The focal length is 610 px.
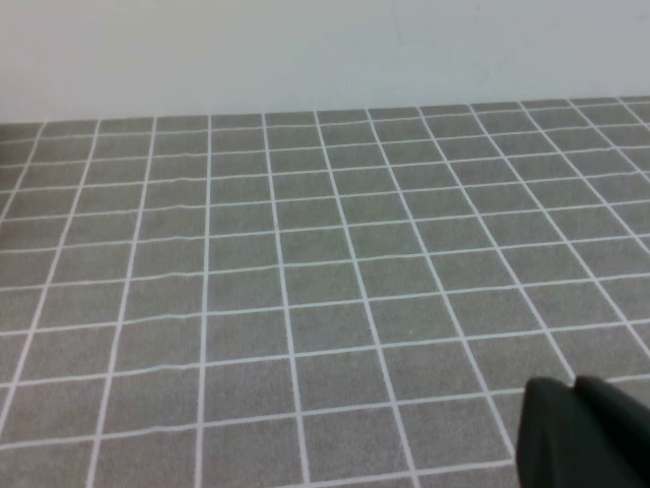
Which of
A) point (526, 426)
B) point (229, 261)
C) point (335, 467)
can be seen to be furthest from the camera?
point (229, 261)

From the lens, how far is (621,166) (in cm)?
43.3

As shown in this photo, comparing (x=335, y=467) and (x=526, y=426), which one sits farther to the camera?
(x=335, y=467)

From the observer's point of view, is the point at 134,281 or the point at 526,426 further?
the point at 134,281

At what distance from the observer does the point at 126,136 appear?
1.493ft

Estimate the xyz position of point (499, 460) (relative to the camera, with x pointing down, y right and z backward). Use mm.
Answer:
(85, 74, -260)

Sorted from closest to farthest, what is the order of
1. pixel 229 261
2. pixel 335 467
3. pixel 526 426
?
pixel 526 426, pixel 335 467, pixel 229 261

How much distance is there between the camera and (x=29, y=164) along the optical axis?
1.394ft

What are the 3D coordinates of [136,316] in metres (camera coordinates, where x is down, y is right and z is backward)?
(0.031, -0.096, -0.318)

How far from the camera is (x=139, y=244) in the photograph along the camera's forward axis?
0.363 meters

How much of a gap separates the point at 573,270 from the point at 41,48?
1.253 ft

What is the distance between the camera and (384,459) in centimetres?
26.0

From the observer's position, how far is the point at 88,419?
0.272 metres

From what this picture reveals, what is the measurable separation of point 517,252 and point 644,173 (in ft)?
0.448

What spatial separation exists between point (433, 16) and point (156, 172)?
0.740 feet

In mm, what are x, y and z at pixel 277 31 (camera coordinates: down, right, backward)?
(-161, -33, -442)

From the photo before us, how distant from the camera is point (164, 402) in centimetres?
28.0

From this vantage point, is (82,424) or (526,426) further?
(82,424)

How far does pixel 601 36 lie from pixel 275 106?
0.252 m

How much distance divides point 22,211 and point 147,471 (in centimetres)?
20.7

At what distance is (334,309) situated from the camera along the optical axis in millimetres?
324

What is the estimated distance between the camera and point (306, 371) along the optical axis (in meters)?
0.293

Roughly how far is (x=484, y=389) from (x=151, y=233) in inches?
8.28
